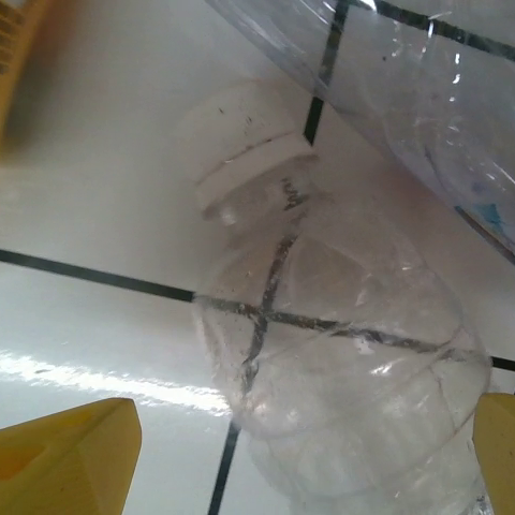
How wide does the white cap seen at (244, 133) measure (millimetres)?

35

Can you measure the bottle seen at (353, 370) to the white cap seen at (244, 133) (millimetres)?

85

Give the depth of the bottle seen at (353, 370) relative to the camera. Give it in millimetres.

145

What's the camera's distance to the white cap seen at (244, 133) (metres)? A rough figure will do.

0.13

